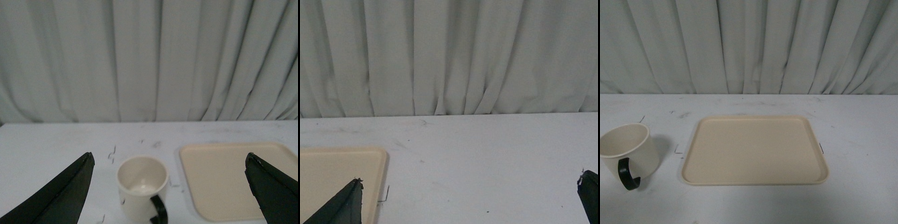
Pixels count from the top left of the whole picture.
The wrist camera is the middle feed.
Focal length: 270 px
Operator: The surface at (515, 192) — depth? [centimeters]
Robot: That's 45.5 centimeters.
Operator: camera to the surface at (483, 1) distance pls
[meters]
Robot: 0.509 meters or so.
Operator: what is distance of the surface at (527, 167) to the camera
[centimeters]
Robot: Roughly 50.9 centimeters.
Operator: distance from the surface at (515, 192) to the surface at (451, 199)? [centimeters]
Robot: 11.2 centimeters or so.
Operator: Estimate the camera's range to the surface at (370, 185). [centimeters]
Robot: The camera is 45.5 centimeters from the surface at (370, 185).
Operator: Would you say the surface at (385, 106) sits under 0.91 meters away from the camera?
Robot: Yes.
